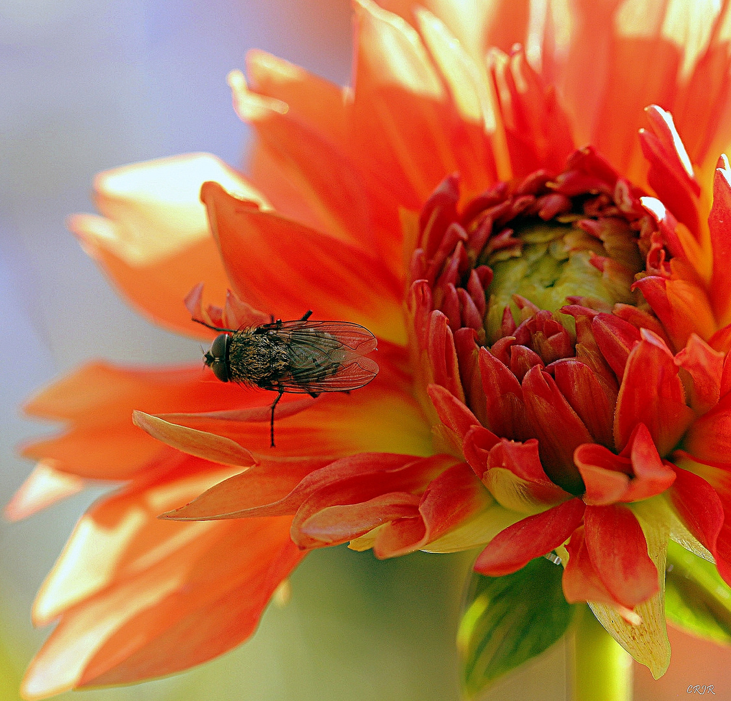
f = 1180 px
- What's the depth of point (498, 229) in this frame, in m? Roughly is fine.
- It's roughly 0.07 meters from the lens.
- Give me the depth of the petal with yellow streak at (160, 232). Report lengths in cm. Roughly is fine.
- It's about 7 centimeters away.
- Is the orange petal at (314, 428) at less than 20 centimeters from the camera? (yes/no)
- Yes
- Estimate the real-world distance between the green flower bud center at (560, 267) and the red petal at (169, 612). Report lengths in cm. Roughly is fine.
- About 3 centimeters apart.
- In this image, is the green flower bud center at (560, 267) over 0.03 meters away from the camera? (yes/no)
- Yes
